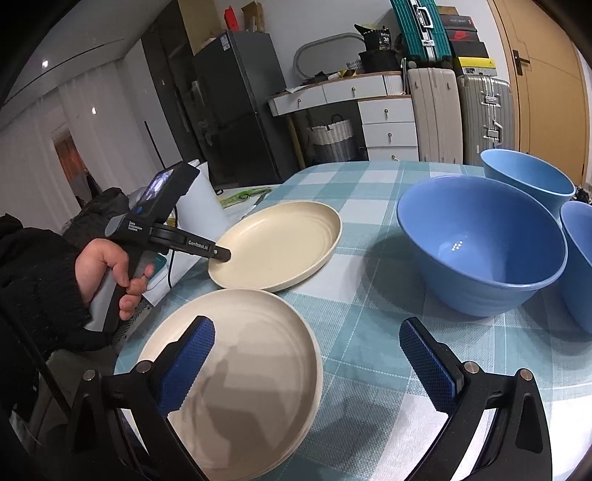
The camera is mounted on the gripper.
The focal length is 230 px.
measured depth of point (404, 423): 4.9 in.
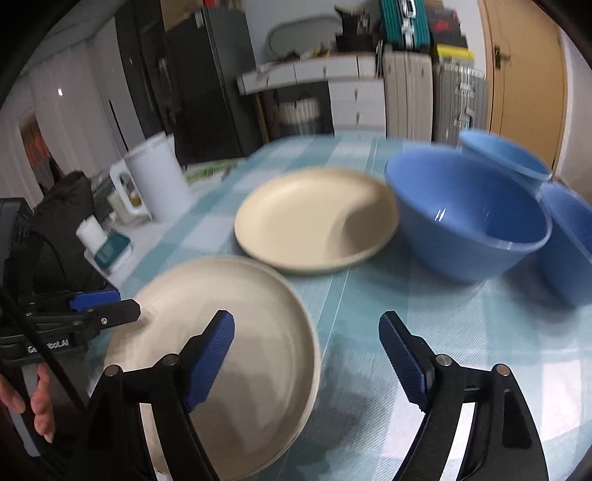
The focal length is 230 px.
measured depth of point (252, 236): 10.2 in.
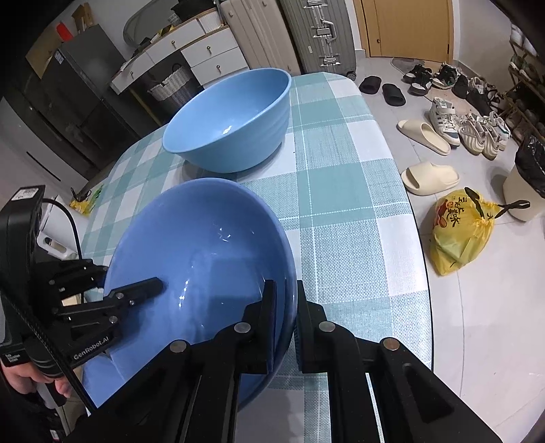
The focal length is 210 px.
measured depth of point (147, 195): 12.6 in.
